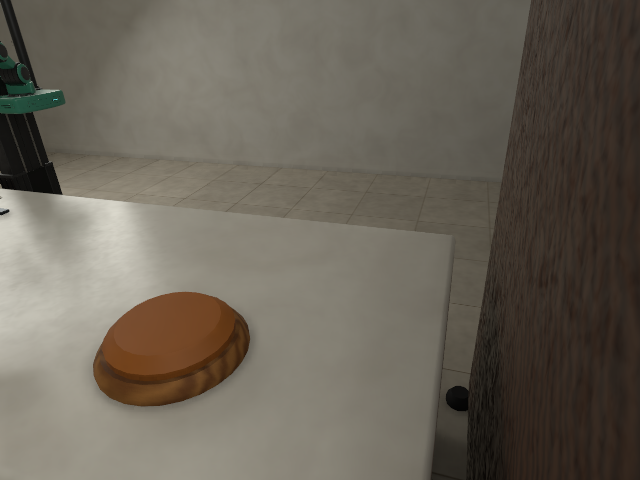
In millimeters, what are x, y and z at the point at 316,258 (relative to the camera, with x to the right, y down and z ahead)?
(-11, 61, 1419)

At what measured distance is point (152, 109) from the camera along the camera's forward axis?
5588 mm

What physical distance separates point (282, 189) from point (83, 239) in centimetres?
315.6

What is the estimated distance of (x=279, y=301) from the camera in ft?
3.964

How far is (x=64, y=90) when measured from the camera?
5.888 metres

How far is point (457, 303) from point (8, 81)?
2.785 metres

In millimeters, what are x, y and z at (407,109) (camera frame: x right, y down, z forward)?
(930, -1387, 4607)

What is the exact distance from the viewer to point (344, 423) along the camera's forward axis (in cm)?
83.6

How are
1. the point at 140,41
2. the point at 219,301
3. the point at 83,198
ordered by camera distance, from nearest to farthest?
the point at 219,301
the point at 83,198
the point at 140,41

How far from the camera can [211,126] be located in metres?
5.430

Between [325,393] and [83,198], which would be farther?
[83,198]

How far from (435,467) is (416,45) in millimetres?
3869

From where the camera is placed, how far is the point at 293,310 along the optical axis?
1.168 m

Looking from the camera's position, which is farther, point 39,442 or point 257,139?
point 257,139

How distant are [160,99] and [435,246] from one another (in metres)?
5.022

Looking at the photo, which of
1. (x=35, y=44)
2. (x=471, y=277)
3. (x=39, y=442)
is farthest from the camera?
(x=35, y=44)

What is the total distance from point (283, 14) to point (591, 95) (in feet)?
15.303

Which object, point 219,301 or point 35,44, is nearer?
point 219,301

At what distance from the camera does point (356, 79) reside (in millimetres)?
4634

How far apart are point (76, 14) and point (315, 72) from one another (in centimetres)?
314.6

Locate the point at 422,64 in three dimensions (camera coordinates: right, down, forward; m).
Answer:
(1.033, -1.769, 4.370)

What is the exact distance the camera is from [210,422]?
0.849 metres

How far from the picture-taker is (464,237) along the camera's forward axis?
3.525 metres
